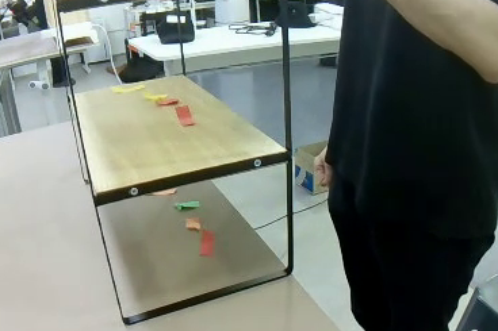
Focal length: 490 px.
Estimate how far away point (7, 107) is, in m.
2.23
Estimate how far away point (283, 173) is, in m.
2.71
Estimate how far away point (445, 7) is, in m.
0.43
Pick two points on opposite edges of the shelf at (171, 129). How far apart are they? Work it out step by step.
True span ≈ 20.1 cm
Endpoints: (84, 150), (240, 114)
Span in the image = sqrt((240 - 84)^2 + (150 - 114)^2) = 160 px
